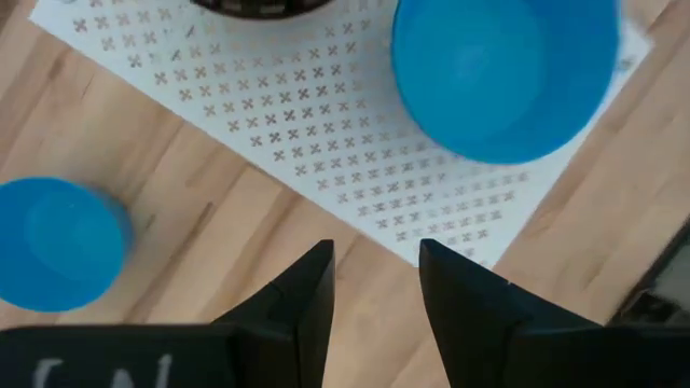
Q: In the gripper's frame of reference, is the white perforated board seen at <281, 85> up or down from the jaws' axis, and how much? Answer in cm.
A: The up/down offset of the white perforated board seen at <281, 85> from the tool axis, in gripper coordinates, is 4.7 centimeters up.
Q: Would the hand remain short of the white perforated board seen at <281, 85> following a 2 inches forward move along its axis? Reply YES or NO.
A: YES
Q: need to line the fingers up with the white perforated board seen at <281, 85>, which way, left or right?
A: For the white perforated board seen at <281, 85>, it's left.
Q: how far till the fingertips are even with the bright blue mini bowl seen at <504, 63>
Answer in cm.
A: Something like 13.3 centimeters.
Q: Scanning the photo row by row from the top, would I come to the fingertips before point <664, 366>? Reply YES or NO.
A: YES.
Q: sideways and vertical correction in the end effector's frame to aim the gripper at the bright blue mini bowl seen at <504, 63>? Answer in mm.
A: To line the gripper up with the bright blue mini bowl seen at <504, 63> in its own frame, it should move 85 millimeters to the right and 60 millimeters up.
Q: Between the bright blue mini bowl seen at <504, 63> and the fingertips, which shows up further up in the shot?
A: The bright blue mini bowl seen at <504, 63> is further up in the shot.
